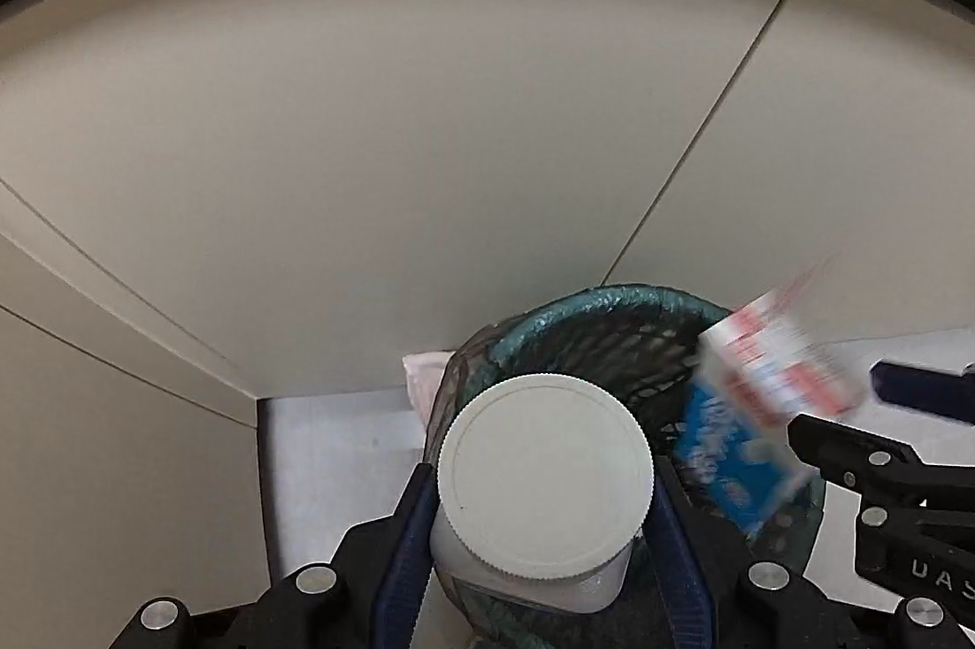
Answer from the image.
Question: How far from the camera would you say the container seen at (546, 463) is?
Answer: The depth is 9.1 centimeters.

Question: I'm curious how wide the container seen at (546, 463) is.
Answer: Maybe 3.6 centimeters.

